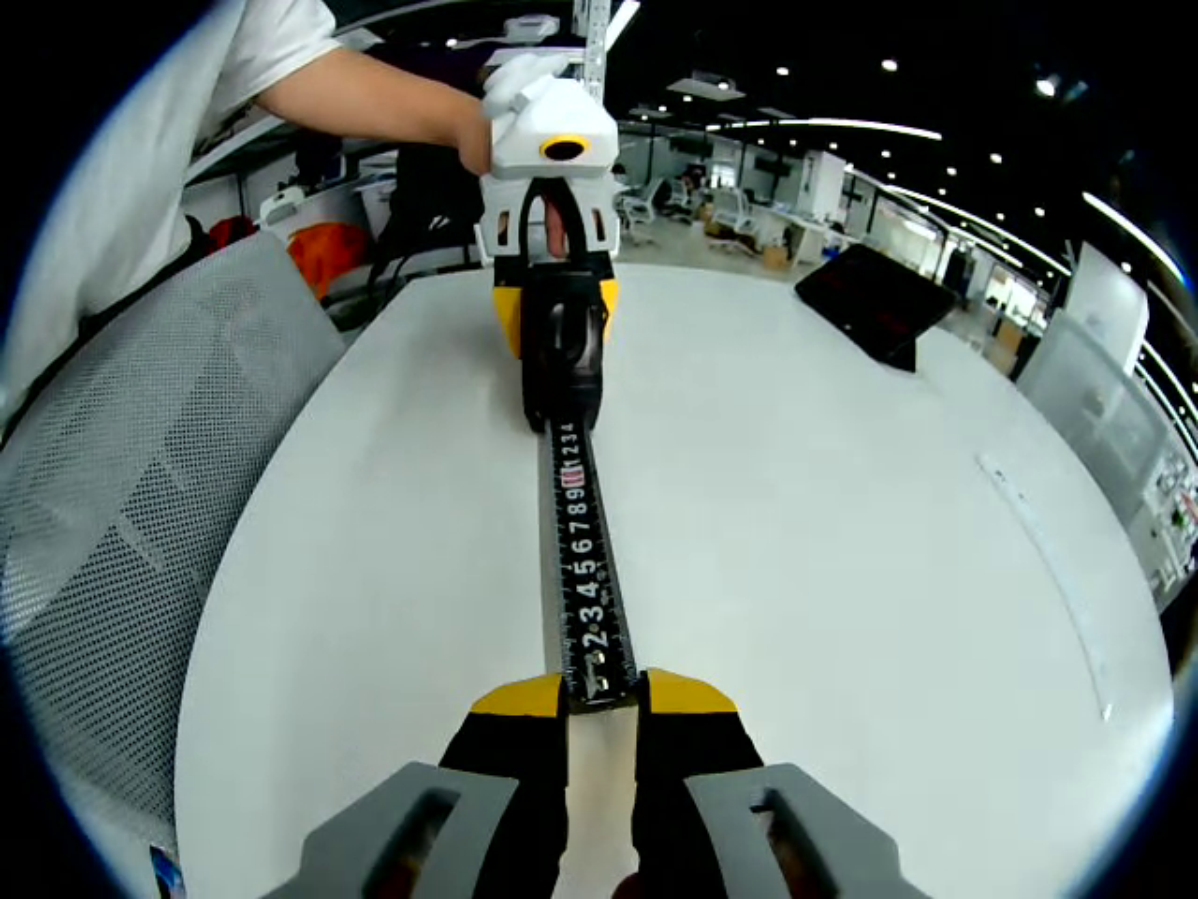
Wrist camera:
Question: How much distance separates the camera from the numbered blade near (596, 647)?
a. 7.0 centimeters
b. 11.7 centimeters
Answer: b.

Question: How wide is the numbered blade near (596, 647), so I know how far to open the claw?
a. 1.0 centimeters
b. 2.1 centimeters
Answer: b.

